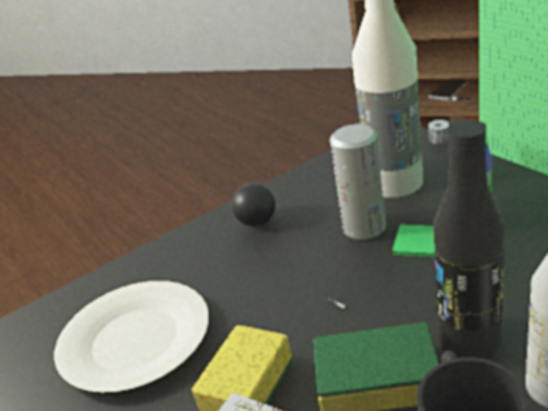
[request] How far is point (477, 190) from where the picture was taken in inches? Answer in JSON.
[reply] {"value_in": 20.9}
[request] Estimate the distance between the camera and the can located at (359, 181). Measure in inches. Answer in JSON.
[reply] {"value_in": 29.7}
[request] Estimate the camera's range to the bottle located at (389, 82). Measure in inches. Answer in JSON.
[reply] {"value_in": 30.9}
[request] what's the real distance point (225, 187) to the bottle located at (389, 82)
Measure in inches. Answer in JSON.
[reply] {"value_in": 70.2}
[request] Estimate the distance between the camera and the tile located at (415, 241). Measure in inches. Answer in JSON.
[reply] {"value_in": 30.4}
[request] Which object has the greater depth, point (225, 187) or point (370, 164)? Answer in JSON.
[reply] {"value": "point (225, 187)"}
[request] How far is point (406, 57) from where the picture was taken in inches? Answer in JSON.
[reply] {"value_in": 30.6}
